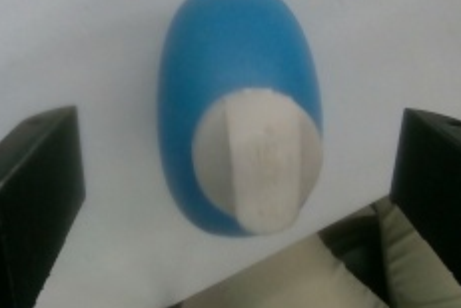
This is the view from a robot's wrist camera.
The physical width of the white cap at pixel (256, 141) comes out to 0.032m.
